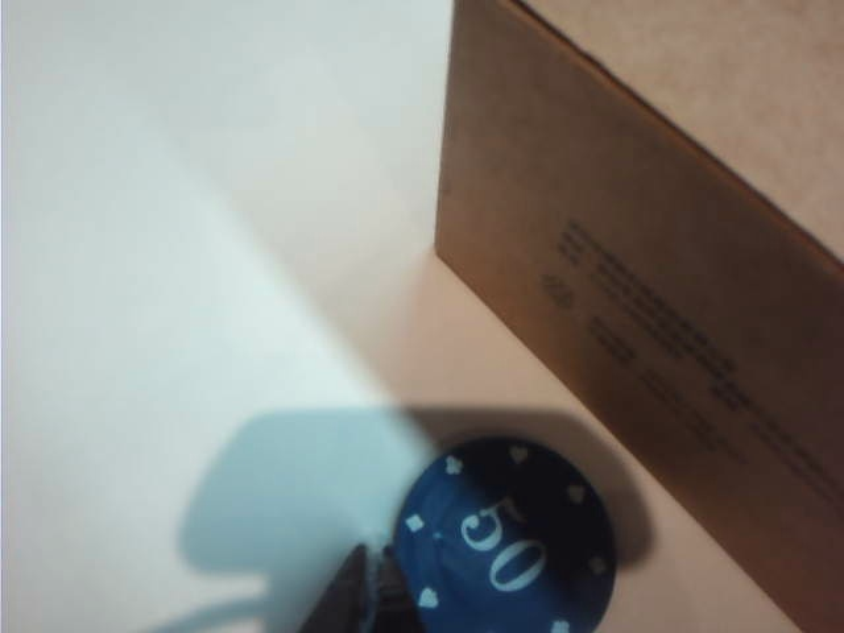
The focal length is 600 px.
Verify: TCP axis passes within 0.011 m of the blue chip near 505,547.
no
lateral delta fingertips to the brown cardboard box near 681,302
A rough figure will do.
Something like 0.04 m right.
